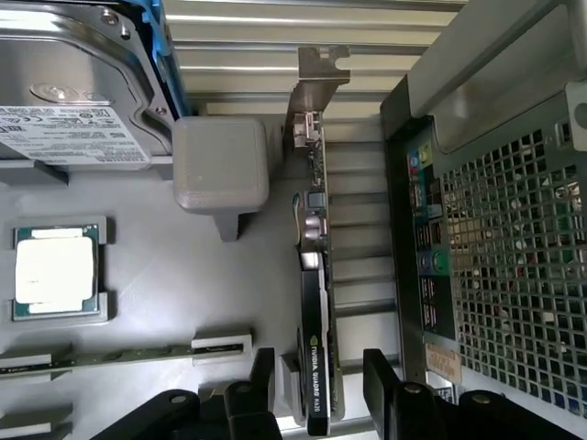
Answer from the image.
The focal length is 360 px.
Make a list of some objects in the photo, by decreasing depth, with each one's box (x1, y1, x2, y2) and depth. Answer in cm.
- gray plastic block: [4, 215, 113, 249]; 22.1 cm
- gray plastic block: [0, 160, 68, 186]; 21.6 cm
- gray plastic block: [191, 329, 253, 366]; 21.5 cm
- gray plastic block: [151, 156, 173, 181]; 21.1 cm
- computer processor chip: [13, 225, 99, 320]; 21.1 cm
- gray plastic block: [0, 344, 72, 386]; 20.4 cm
- gray plastic block: [281, 354, 305, 426]; 20.2 cm
- silver hard drive: [0, 1, 181, 170]; 13.1 cm
- gray plastic block: [172, 116, 269, 241]; 10.6 cm

